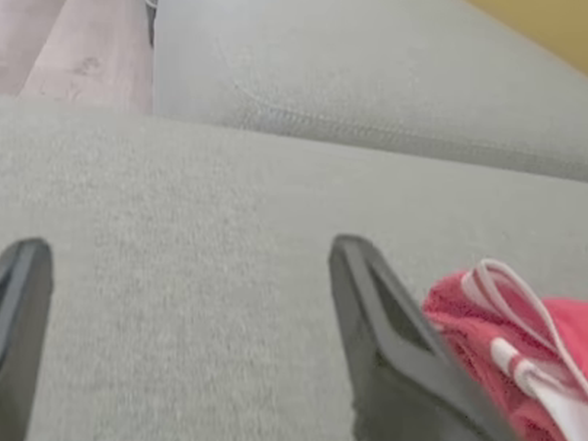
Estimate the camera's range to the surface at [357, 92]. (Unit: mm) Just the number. 687
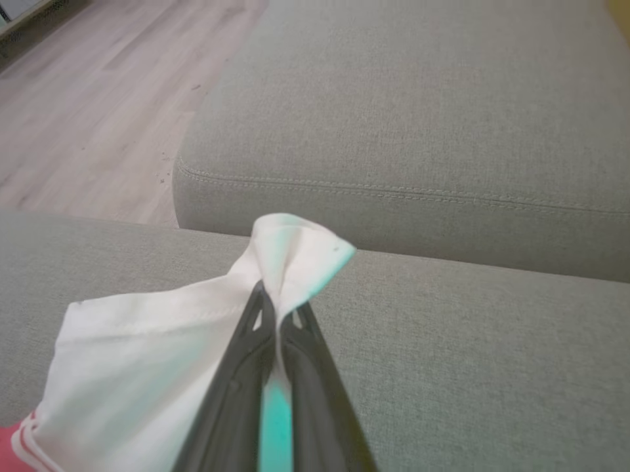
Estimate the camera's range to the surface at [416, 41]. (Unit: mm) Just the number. 429
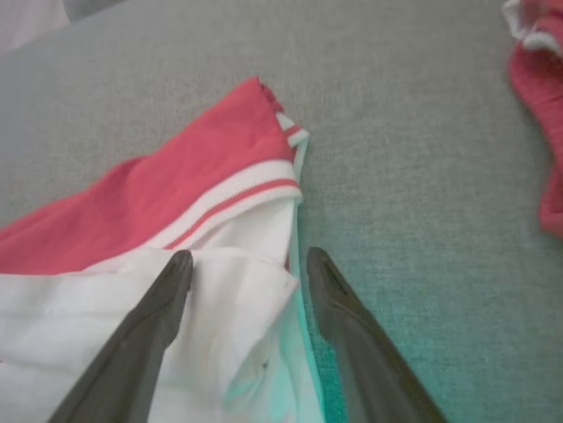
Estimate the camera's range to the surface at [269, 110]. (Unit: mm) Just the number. 125
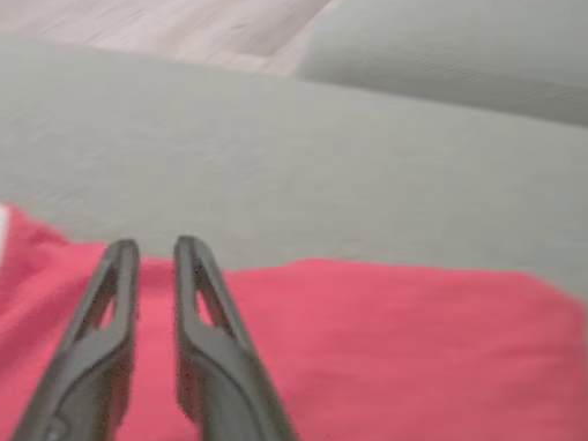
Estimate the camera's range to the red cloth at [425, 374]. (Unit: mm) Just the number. 171
